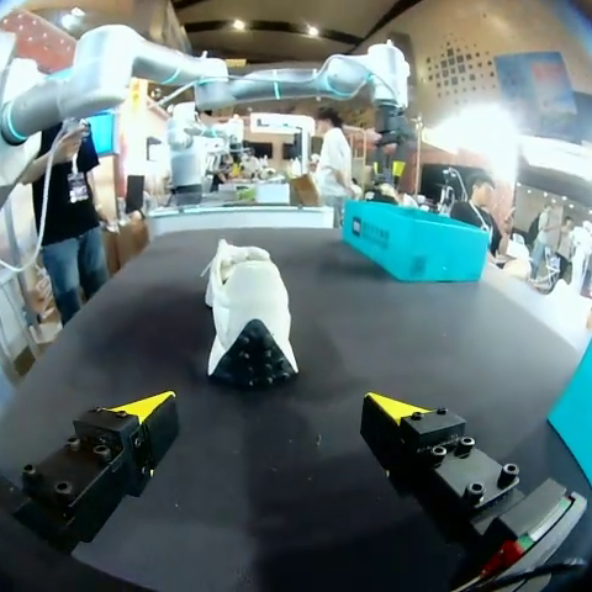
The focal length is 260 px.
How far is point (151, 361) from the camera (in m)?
0.28
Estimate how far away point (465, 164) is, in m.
3.90
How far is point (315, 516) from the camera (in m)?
0.13
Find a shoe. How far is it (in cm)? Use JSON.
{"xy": [249, 305], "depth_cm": 21.6}
